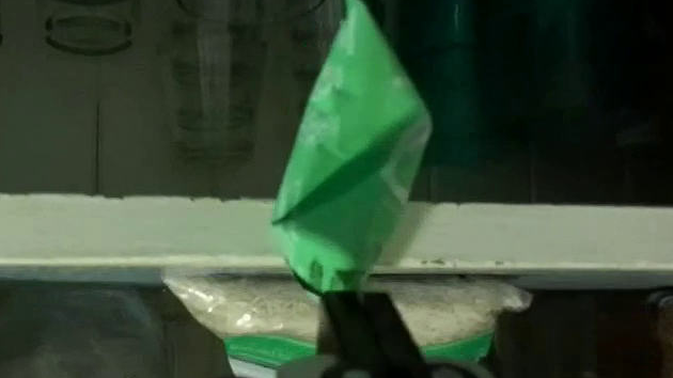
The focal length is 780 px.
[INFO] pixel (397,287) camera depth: 0.304 meters
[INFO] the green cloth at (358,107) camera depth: 0.168 meters
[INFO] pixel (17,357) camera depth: 0.344 meters
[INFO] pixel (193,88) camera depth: 0.521 meters
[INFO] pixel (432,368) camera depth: 0.134 meters
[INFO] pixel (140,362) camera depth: 0.352 meters
